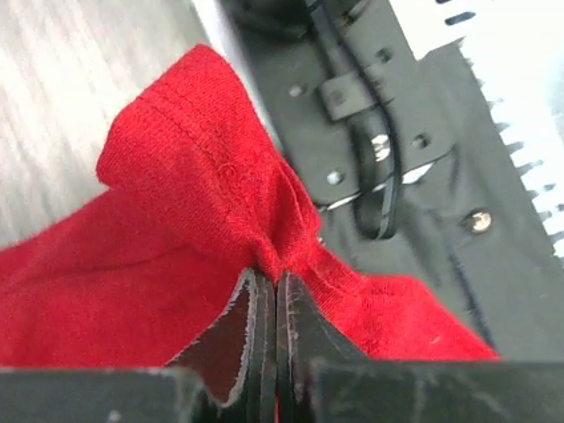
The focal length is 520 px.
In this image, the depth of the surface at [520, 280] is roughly 8.7 inches.
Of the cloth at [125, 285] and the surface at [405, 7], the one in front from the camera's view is the cloth at [125, 285].
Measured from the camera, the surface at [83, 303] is 7.3 inches away.
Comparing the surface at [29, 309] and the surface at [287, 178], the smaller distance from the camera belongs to the surface at [287, 178].
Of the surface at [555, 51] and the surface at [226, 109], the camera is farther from the surface at [555, 51].
